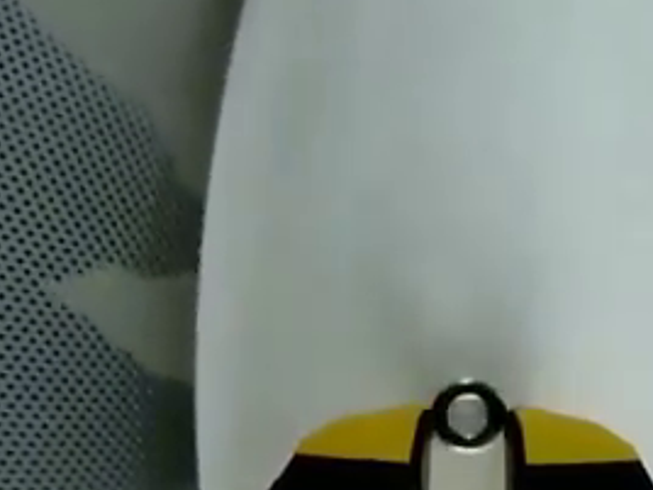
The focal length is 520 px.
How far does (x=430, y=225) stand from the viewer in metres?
0.13

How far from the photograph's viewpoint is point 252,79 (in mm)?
156

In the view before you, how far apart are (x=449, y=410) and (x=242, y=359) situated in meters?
0.06

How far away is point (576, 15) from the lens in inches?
5.26

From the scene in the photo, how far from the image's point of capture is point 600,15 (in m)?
0.13

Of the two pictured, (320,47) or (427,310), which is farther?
(320,47)

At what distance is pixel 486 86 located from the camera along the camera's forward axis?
0.14 m

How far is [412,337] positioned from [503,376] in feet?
0.08

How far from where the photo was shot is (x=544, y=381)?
11.7 centimetres

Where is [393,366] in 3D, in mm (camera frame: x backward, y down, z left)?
(-128, 31, -16)

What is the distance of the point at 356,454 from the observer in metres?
0.08

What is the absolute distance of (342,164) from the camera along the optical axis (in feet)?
0.47

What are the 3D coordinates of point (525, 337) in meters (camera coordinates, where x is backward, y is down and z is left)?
(-0.120, 0.024, -0.048)

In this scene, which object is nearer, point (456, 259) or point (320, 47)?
point (456, 259)

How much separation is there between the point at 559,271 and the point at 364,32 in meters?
0.09

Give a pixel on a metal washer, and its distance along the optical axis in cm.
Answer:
[466,415], 11.9 cm

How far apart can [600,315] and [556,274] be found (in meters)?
0.02

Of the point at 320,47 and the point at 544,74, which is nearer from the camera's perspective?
the point at 544,74
